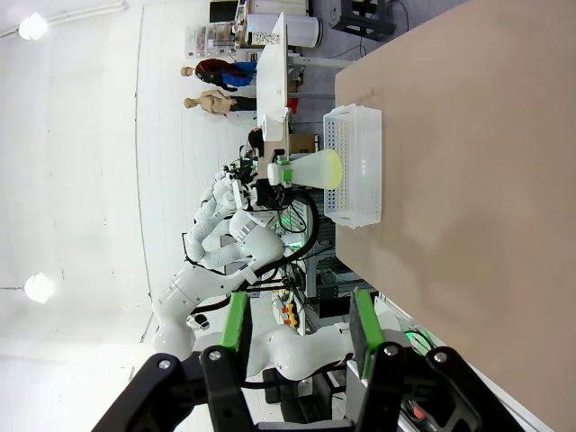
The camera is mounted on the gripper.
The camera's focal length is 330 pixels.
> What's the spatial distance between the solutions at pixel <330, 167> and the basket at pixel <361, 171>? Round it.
My estimate is 10 cm.
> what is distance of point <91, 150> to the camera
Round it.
About 379 cm.
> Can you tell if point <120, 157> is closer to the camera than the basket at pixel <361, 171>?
No.
